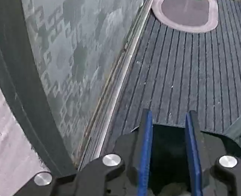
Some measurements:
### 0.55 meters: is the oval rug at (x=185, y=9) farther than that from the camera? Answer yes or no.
Yes.

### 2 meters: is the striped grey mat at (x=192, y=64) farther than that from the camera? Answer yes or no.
No.

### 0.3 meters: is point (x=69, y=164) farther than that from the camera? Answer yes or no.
Yes.

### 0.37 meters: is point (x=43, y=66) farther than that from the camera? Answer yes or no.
No.

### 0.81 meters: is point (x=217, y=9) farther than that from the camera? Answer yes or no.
Yes.

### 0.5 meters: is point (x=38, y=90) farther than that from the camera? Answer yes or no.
No.

